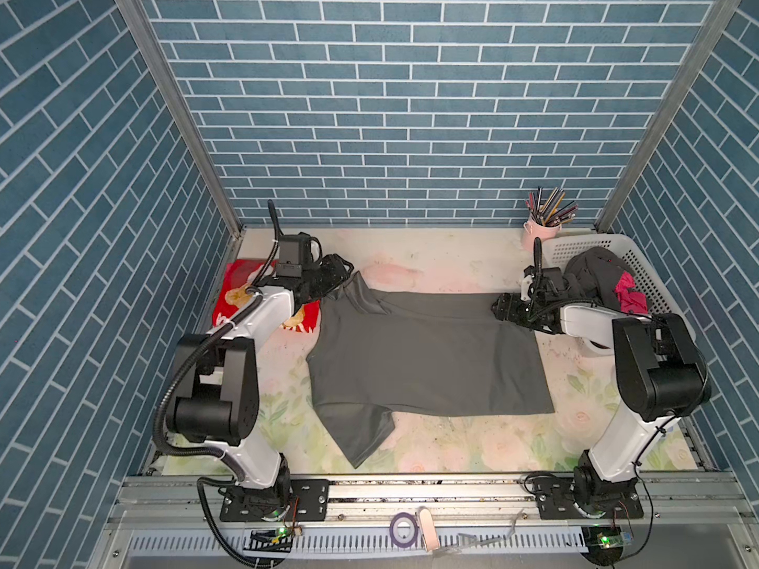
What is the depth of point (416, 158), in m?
1.074
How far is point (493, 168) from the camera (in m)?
1.101
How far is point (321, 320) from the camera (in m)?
1.017
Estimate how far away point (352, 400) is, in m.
0.878
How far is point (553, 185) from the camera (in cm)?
114.9
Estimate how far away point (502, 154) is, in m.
1.060
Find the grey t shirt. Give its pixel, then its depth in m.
(376, 360), 0.946 m
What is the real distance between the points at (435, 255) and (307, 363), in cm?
48.3
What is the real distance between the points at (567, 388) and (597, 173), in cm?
62.1
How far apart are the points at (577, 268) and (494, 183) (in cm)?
33.6
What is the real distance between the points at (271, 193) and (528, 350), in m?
0.852
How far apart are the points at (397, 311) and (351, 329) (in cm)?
12.8
